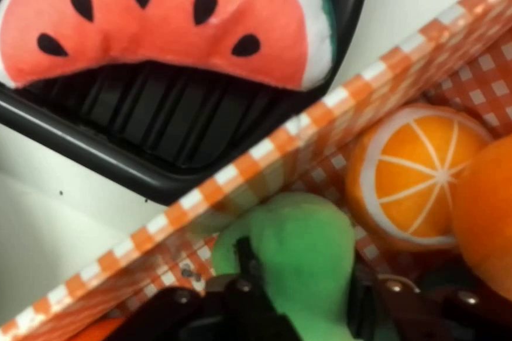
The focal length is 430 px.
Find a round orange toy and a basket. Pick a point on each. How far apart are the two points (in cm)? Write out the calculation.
Round orange toy: pixel (412, 154), depth ≈ 15.0 cm
Basket: pixel (492, 62), depth ≈ 14.7 cm
Offset across the image ≈ 4.1 cm
Depth offset = 15.0 − 14.7 = 0.3 cm
Total distance = √(offset across the image² + depth offset²) = √(4.1² + 0.3²) = 4.1 cm
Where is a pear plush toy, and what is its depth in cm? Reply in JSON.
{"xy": [297, 228], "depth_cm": 14.5}
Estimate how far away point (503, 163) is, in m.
0.130
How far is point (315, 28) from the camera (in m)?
0.140
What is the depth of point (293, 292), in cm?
14.1
